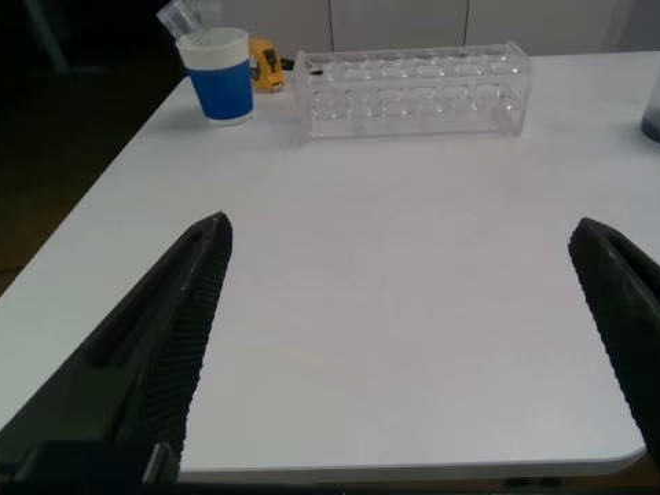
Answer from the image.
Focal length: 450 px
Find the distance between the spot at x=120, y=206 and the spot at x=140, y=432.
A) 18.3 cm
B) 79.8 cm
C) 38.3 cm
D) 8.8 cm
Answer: C)
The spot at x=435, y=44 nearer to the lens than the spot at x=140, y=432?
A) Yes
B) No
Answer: B)
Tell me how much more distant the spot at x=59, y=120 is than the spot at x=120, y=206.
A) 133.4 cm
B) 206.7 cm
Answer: B)
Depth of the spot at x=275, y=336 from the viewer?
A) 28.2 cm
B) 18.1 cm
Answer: A)
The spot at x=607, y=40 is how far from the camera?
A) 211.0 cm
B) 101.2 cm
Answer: B)
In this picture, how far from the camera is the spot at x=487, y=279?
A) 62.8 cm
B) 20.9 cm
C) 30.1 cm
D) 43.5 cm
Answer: C)
